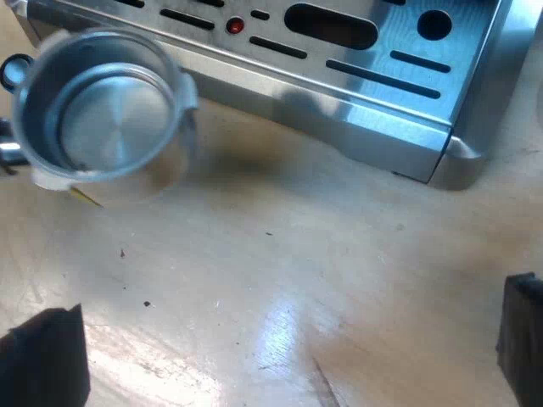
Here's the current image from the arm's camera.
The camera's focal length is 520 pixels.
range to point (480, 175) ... 33 cm
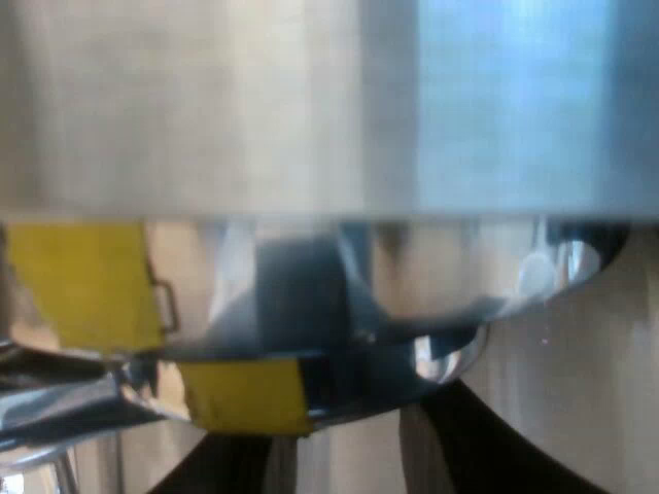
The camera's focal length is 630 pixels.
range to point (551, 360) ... 16 cm
